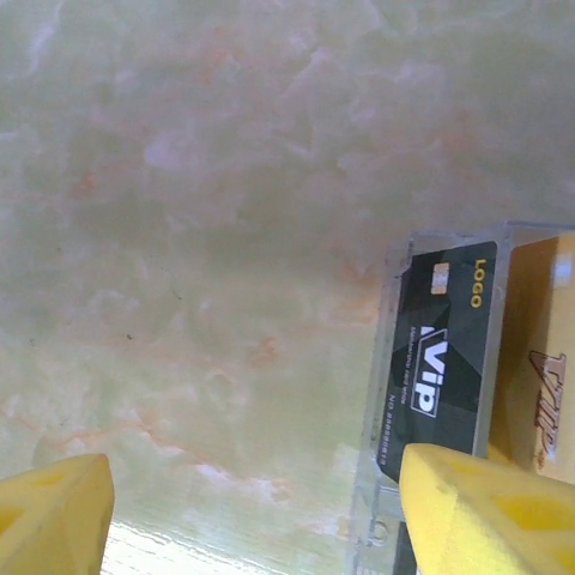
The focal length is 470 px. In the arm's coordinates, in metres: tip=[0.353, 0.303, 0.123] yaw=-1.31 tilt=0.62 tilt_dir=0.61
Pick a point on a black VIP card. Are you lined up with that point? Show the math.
Black VIP card: at (441, 328)
Where the gripper would land if it went straight down: (315, 409)
Offset right in the picture ≈ 0.048 m
Offset up in the picture ≈ 0.031 m
Picture right, in the arm's axes = (cos(yaw), sin(yaw)) = (cos(-1.31), sin(-1.31)) = (0.258, -0.966)
Picture up, in the arm's axes = (-sin(yaw), cos(yaw)) = (0.966, 0.258)
Move = offset right · picture right + offset up · picture up = 0.048 · (0.258, -0.966) + 0.031 · (0.966, 0.258) = (0.042, -0.038) m
Target = tip + move = (0.353, 0.303) + (0.042, -0.038) = (0.395, 0.265) m
Length of the move = √(0.042² + (-0.038)²) = 0.057 m
Lined up (within 0.02 m)? 0.057 ≥ 0.02, so no
